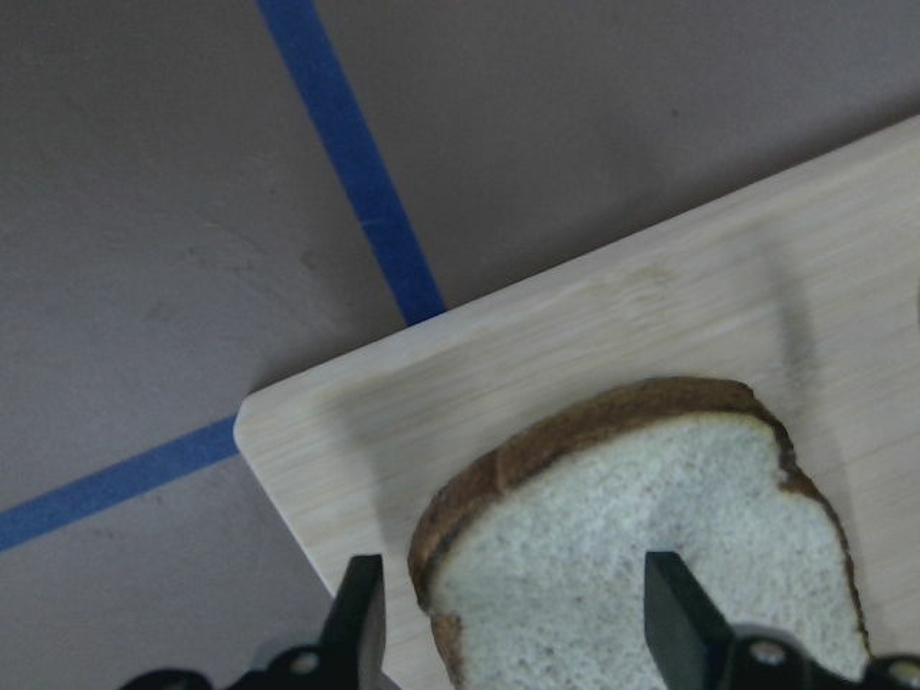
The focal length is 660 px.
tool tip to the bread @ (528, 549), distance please 16 mm
